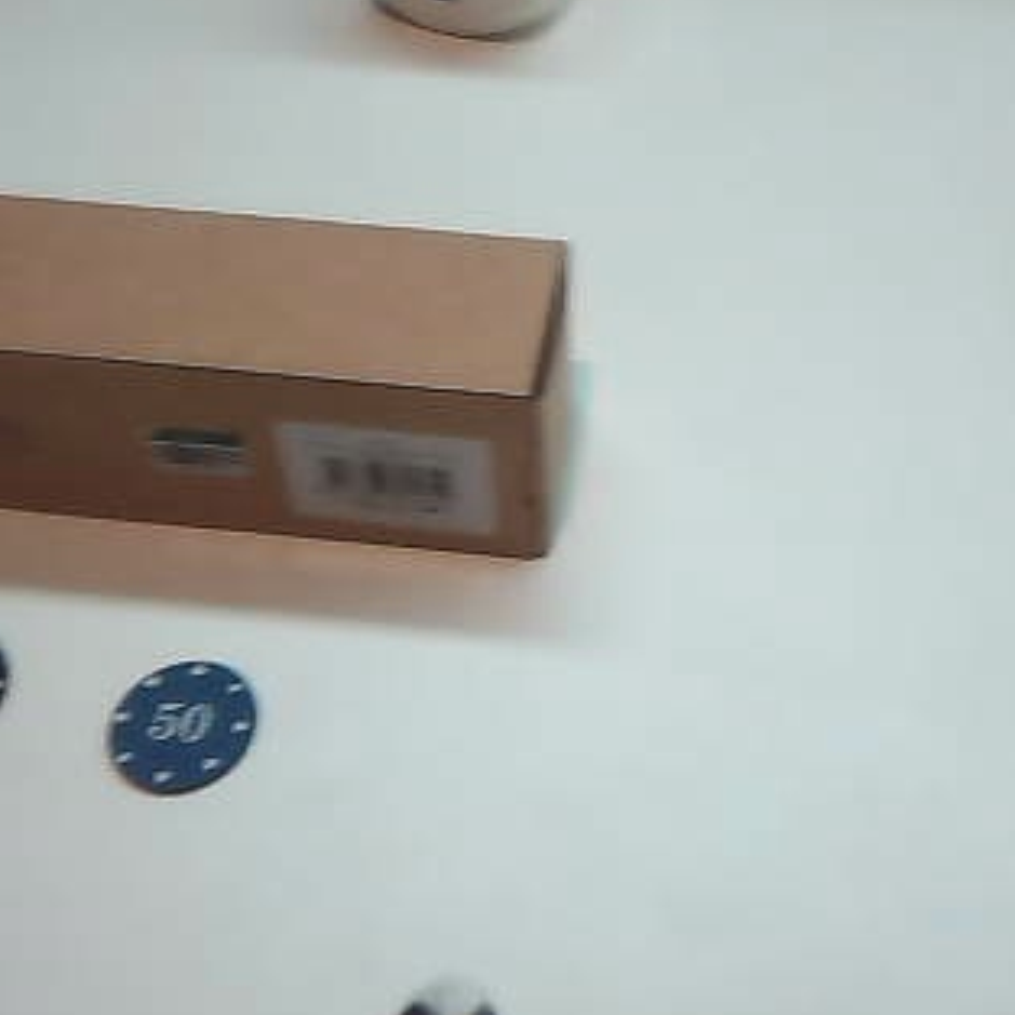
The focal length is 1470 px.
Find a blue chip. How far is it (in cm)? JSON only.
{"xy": [183, 731], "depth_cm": 39.0}
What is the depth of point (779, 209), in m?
0.533
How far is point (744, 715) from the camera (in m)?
0.393
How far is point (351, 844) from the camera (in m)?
0.370
